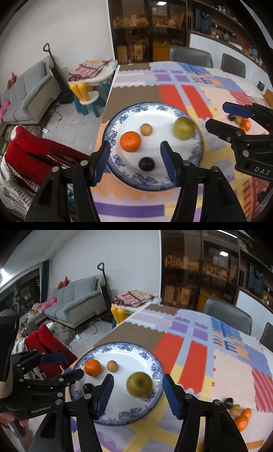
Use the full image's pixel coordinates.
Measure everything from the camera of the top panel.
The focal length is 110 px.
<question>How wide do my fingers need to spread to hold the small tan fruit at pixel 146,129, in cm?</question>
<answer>About 2.6cm</answer>
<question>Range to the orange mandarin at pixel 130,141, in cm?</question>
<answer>About 18.1cm</answer>
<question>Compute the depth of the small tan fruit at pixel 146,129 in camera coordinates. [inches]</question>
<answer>About 8.4in</answer>
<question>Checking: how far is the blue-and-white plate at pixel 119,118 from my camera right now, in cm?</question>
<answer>About 25.2cm</answer>
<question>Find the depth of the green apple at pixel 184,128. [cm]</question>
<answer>About 18.5cm</answer>
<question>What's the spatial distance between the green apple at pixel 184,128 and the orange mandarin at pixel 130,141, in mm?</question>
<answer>About 103mm</answer>
